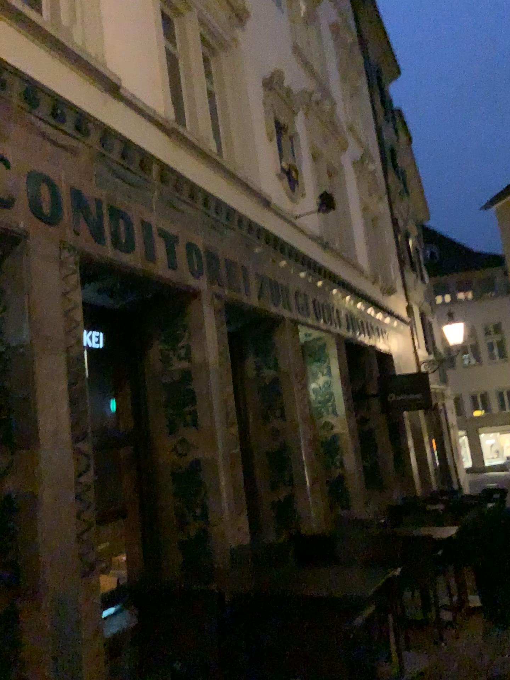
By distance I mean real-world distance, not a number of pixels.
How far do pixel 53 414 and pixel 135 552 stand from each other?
6.87 ft

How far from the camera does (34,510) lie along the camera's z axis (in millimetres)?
2869

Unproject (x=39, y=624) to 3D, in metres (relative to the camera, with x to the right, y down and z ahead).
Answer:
(-1.03, 1.41, 2.71)

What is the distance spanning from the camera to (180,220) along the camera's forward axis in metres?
4.57

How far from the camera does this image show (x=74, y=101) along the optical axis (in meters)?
3.66

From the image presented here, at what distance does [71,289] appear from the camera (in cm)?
335

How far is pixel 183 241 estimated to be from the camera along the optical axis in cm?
455

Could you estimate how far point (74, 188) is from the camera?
139 inches

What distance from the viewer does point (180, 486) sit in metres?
4.45

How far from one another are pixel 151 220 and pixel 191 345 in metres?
1.04

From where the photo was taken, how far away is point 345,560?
169 inches

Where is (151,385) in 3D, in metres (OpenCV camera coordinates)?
(-0.85, 0.43, 4.65)

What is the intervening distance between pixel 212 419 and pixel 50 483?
5.86 ft

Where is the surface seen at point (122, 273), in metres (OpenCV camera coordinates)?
(-0.92, -0.41, 3.91)

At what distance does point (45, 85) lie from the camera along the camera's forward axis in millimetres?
3436

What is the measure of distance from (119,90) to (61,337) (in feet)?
6.62
